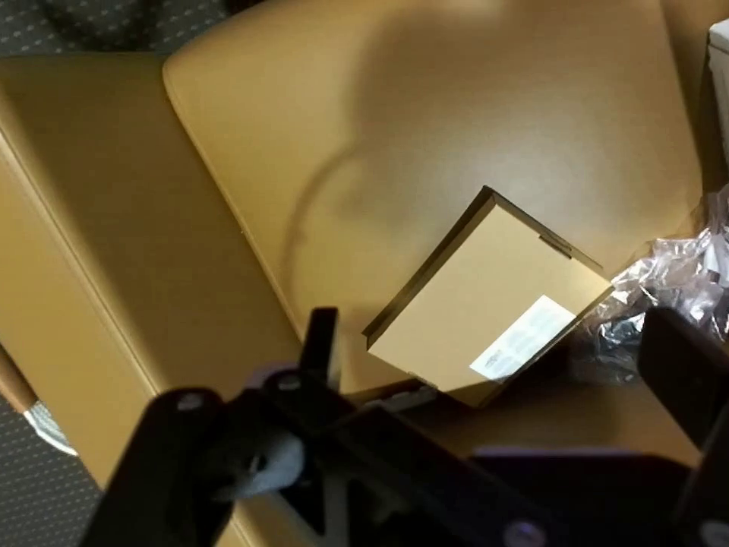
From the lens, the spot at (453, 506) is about 0.07 m away.
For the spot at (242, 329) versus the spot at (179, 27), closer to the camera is the spot at (242, 329).
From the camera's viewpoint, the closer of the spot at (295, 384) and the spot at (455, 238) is the spot at (295, 384).
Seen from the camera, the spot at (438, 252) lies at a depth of 0.63 m.
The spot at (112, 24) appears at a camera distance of 1.01 m.
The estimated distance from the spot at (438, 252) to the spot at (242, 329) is 0.23 m.
